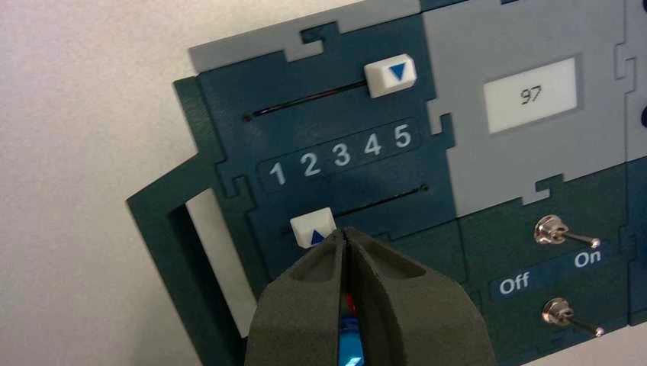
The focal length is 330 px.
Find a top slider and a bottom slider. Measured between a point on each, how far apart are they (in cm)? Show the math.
Top slider: pixel (391, 75), depth: about 12.8 cm
Bottom slider: pixel (313, 227), depth: about 14.6 cm
Gap in the image plane: about 6.9 cm
Depth gap = 14.6 - 12.8 = 1.8 cm
Total distance = sqrt(gap in the image plane^2 + depth gap^2) = sqrt(6.9^2 + 1.8^2) = 7.1 cm
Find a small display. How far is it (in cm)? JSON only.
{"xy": [532, 94], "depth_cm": 15.7}
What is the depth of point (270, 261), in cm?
15.6
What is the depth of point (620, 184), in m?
0.176
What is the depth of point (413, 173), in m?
0.156
